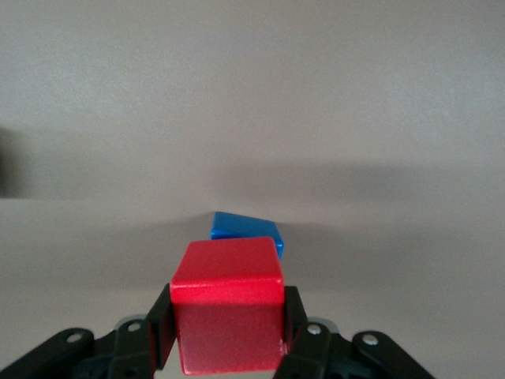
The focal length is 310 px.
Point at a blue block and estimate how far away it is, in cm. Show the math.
Pixel: (246, 230)
Edge pixels: (212, 222), (283, 242)
Apparent size = √((283 - 212)² + (242 - 222)²) = 74 px
True size ≈ 5.3 cm
Depth = focal length × true size / apparent size = 310 × 5.3 / 74 = 22.2 cm
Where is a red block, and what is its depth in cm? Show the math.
Pixel: (230, 303)
Edge pixels: (173, 309), (284, 302)
Apparent size = √((284 - 173)² + (309 - 302)²) = 111 px
True size ≈ 5.0 cm
Depth = focal length × true size / apparent size = 310 × 5.0 / 111 = 14.0 cm
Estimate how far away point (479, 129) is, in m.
0.247
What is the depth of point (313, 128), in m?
0.239
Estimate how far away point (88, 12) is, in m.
0.214
